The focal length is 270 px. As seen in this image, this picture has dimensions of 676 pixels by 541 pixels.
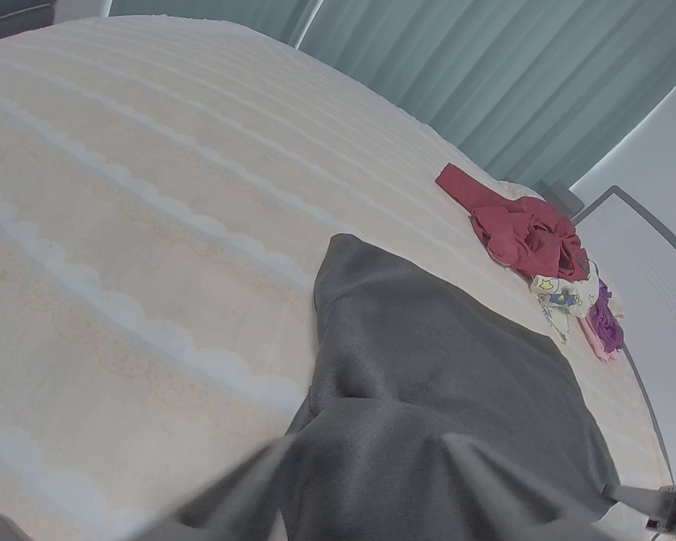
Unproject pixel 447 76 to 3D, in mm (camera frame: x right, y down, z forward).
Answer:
(536, -1036, 1175)

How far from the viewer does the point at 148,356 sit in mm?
102

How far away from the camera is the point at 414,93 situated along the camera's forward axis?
4.182ft

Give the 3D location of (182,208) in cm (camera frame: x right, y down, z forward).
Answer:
(-10.3, -4.3, 16.7)

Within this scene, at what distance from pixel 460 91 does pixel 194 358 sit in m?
1.641

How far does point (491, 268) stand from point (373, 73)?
139.4 centimetres

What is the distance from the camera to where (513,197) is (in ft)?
3.390

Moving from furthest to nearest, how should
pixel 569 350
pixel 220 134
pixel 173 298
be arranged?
pixel 569 350 > pixel 220 134 > pixel 173 298

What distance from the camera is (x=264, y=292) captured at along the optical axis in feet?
0.505

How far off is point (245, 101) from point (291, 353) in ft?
1.168

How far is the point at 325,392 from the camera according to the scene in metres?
0.113

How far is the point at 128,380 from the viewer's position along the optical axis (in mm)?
91

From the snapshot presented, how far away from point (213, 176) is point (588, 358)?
0.654m

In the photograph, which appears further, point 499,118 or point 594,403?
point 499,118

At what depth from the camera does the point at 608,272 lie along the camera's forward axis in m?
0.809

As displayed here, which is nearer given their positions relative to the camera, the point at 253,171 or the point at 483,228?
the point at 253,171

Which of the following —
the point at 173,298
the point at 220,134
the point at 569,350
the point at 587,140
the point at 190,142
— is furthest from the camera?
the point at 587,140

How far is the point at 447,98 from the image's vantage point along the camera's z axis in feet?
4.077

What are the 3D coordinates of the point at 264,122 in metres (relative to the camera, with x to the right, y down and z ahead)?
(-0.093, -0.183, 0.310)

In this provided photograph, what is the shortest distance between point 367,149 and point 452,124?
48.86 inches

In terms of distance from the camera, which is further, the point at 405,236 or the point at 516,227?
the point at 516,227

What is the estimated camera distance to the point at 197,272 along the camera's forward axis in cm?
14.2

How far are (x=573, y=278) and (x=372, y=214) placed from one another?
0.435m
